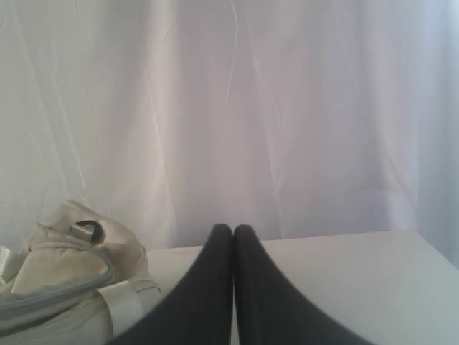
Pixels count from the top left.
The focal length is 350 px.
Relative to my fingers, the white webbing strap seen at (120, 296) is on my left.
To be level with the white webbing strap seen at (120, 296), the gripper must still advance 21.5 centimetres.
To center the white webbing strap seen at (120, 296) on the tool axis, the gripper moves 11.9 centimetres to the left and 20.5 centimetres down.
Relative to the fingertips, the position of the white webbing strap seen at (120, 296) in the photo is lower.
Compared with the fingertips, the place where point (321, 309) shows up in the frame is lower.
